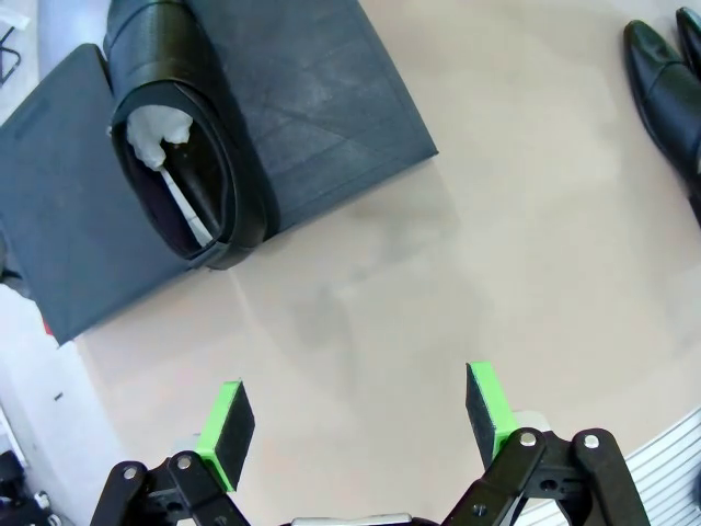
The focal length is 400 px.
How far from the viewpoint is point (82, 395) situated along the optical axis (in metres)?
1.455

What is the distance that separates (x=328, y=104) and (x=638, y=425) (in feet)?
1.504

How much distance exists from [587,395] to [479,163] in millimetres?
261

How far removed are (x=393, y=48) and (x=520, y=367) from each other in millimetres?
340

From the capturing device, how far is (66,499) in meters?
1.532

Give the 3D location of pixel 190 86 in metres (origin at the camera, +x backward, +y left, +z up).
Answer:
(-0.211, 0.099, 0.111)

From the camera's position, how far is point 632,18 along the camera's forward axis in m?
0.319

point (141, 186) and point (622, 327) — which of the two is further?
point (622, 327)

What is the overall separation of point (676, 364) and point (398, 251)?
0.347m

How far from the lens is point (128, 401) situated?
410 millimetres

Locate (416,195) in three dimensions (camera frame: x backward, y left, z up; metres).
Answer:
(-0.363, -0.059, 0.069)

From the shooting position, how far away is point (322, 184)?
310mm

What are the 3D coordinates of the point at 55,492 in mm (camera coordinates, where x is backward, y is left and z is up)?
(-1541, 1703, -1272)

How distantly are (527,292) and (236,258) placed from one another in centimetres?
26.3

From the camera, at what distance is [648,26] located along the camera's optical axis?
0.291m

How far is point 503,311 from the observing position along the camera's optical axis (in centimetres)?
35.8

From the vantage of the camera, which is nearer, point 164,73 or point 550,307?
point 164,73

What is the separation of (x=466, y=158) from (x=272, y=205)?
18.4cm

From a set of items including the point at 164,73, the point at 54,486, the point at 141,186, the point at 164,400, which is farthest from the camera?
the point at 54,486

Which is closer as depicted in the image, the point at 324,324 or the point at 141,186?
the point at 141,186

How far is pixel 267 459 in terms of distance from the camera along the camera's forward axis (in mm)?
392

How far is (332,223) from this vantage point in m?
0.373

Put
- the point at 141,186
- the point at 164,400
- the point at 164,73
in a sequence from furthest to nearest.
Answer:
the point at 164,400, the point at 141,186, the point at 164,73
